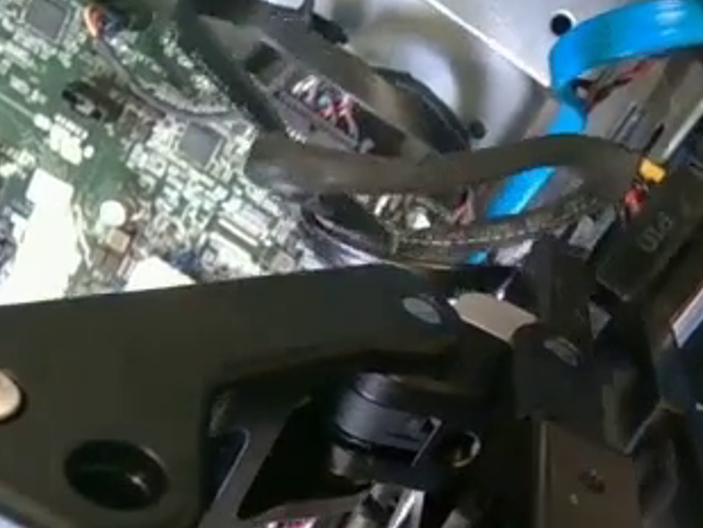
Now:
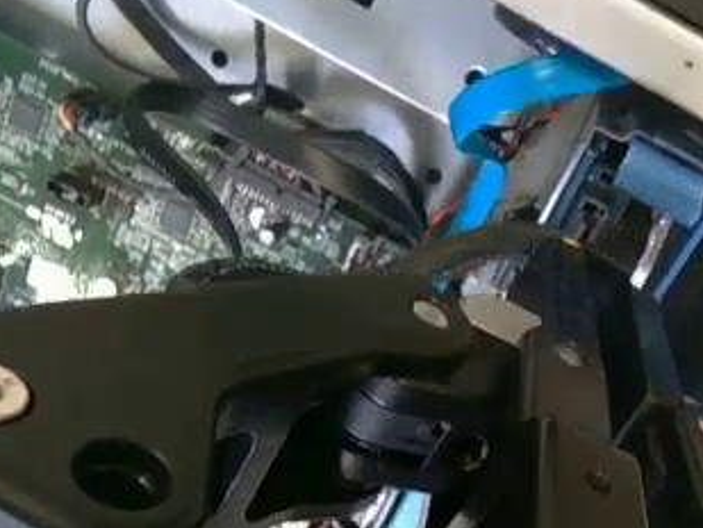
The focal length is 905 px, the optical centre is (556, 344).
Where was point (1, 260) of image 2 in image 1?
[1, 169]
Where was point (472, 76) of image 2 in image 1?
[559, 20]
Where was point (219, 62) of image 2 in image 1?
out of view
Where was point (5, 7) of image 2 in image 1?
out of view
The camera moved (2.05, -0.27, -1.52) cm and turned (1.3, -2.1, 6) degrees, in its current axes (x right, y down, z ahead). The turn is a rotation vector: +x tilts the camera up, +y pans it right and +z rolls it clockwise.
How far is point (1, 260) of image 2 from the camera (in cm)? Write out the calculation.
Same point in image 1: (1, 169)
Lens distortion: too large to triangulate
Estimated depth ≈ 32.5 cm
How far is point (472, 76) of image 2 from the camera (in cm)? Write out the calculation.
Same point in image 1: (559, 20)
Lens distortion: small
With the camera's turn undone = (559, 20) rotated by (-1.3, 2.1, -6) degrees = (559, 43)
Disparity in x = 559 − 472 = 87 px
Pixels from centre = 559 − 556 = 3 px
Depth = (focal length × move right − pixels from centre × move ahead) / disparity = (905 × 2.05 − 3 × (-1.52)) / 87 = (1855.25 − (-4.56)) / 87 = 1859.81 / 87 = 21.4 cm
